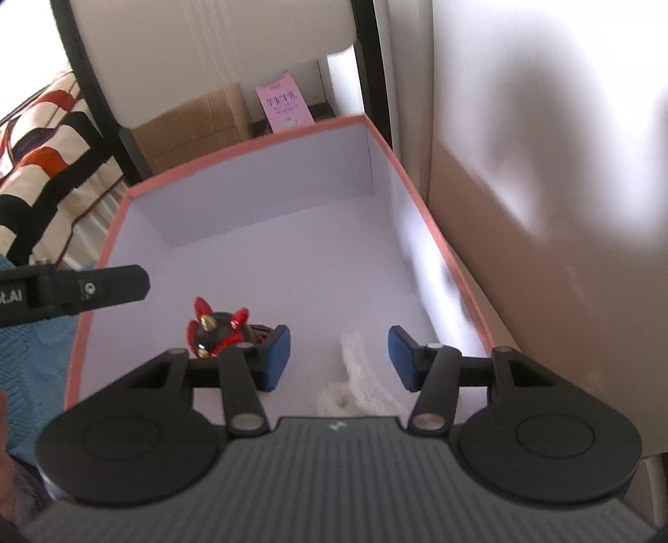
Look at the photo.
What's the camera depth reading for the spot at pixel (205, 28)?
roughly 23.8 cm
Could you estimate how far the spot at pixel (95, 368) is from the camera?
roughly 18.7 cm
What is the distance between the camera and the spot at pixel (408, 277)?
roughly 30.8 cm
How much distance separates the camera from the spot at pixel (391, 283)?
roughly 30.7 cm
